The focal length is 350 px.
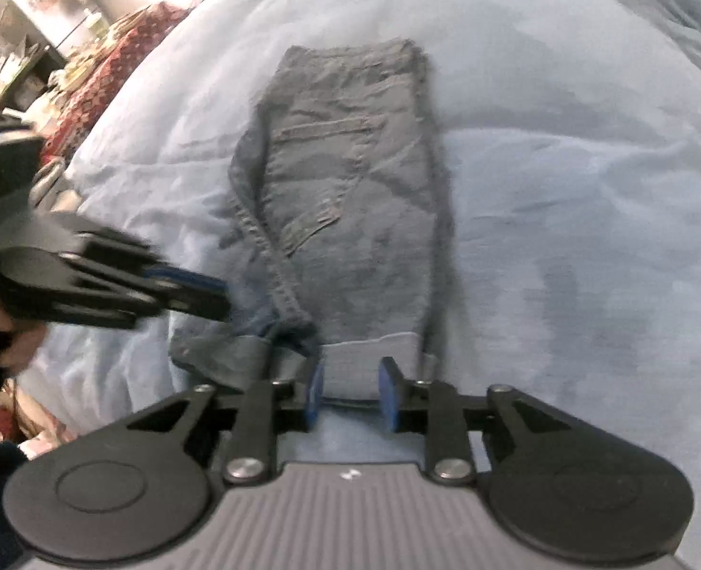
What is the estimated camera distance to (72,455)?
1.90 inches

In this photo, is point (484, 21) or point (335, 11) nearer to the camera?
point (484, 21)

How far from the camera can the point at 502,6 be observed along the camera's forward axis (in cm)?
27.1

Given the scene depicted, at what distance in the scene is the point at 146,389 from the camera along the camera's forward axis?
241 millimetres

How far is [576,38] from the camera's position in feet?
0.73

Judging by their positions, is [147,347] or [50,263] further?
[147,347]

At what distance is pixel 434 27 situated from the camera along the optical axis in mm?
297

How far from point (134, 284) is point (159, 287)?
14 millimetres

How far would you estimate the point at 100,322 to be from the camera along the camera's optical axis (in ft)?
0.48

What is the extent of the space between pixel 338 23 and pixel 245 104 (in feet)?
0.54

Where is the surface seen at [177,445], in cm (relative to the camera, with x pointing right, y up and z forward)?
(-3.4, -3.2, 6.0)

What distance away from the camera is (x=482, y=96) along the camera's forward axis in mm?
244

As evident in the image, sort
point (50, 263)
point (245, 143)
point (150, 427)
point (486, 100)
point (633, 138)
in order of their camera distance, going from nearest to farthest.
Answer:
point (150, 427), point (50, 263), point (633, 138), point (486, 100), point (245, 143)

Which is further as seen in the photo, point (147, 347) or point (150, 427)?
point (147, 347)

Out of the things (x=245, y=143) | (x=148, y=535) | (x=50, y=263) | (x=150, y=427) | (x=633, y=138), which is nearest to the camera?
(x=148, y=535)

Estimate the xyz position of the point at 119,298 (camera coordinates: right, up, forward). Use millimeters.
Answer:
(-112, -6, 148)

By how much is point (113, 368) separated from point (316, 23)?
484 mm

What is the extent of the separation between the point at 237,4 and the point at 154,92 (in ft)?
0.96

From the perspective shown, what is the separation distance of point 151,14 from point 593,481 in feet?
7.17

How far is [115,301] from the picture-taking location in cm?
14.7

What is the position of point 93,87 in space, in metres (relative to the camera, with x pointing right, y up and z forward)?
(-1.099, 0.850, 1.063)

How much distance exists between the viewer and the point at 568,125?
0.20 meters

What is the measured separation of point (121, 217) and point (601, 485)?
488 mm
